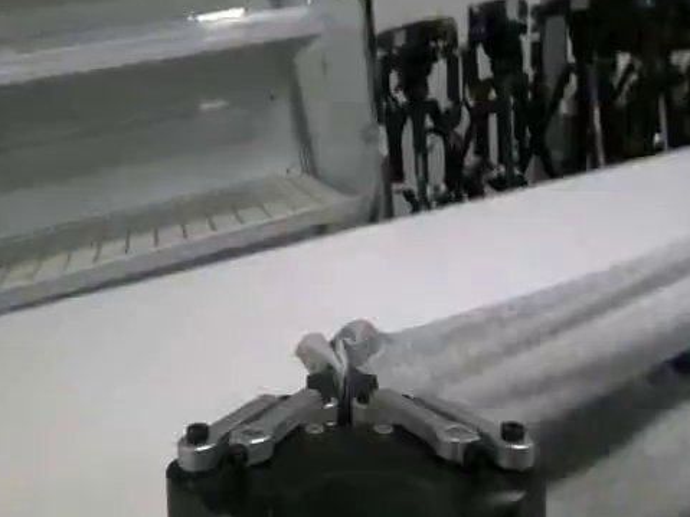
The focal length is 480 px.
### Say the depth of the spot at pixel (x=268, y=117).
About 126.8cm from the camera.

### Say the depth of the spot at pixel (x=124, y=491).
About 27.2cm from the camera.

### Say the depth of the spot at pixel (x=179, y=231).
About 98.9cm from the camera.

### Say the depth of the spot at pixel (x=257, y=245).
About 97.9cm from the camera.

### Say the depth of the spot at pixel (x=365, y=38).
About 83.4cm from the camera.

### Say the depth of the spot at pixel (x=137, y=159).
About 117.2cm from the camera.

